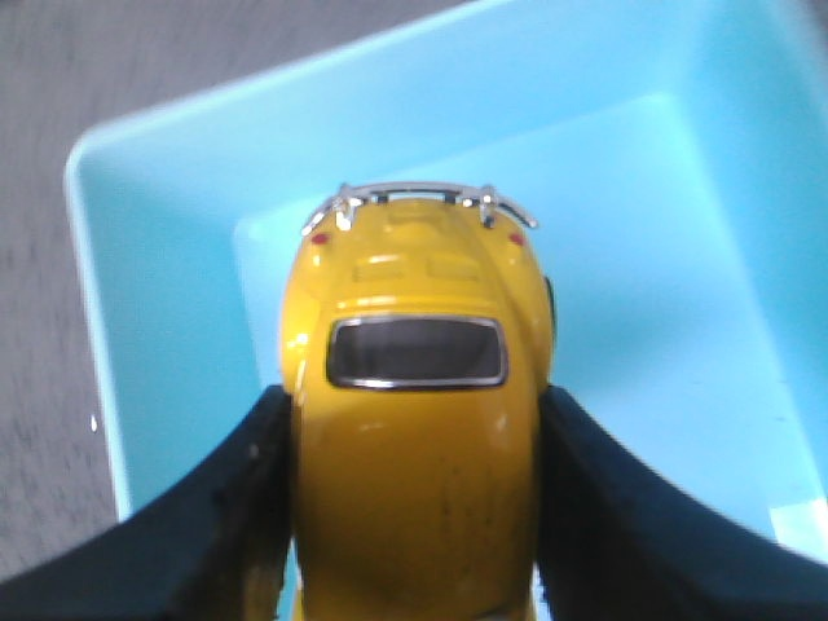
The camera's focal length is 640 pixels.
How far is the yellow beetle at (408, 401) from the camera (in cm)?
9.8
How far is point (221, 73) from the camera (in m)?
0.33
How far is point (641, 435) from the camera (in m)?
0.26
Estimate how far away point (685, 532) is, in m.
0.07
